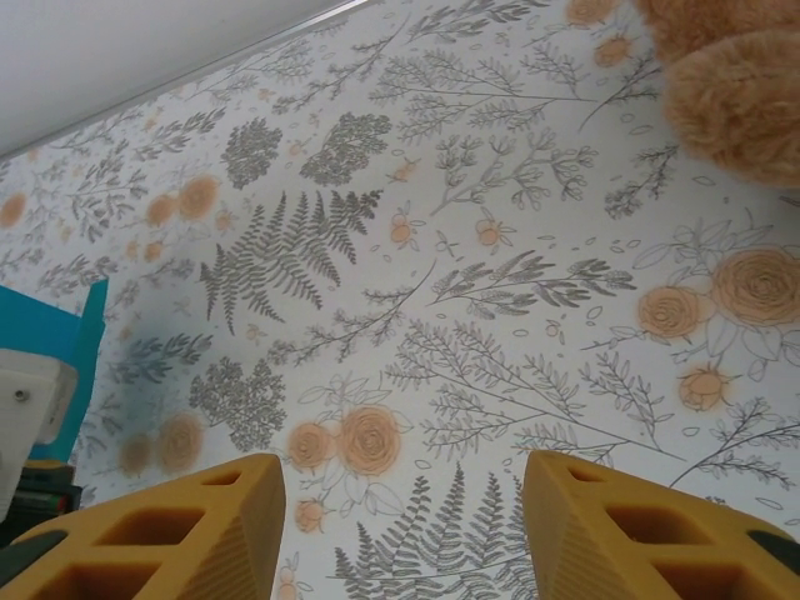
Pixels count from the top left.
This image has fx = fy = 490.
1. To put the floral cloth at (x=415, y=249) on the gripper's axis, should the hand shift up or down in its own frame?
Shift down.
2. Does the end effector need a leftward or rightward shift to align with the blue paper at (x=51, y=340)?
For the blue paper at (x=51, y=340), it's left.
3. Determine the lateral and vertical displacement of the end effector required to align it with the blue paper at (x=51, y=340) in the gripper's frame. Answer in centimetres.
The gripper should go 23.9 centimetres left and 10.1 centimetres down.
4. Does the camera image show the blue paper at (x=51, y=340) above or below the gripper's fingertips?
The blue paper at (x=51, y=340) appears above the gripper's fingertips in the camera image.
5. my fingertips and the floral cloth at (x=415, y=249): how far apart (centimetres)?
22.7 centimetres.
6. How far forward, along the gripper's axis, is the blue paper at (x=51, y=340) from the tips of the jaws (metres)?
0.218 metres forward.
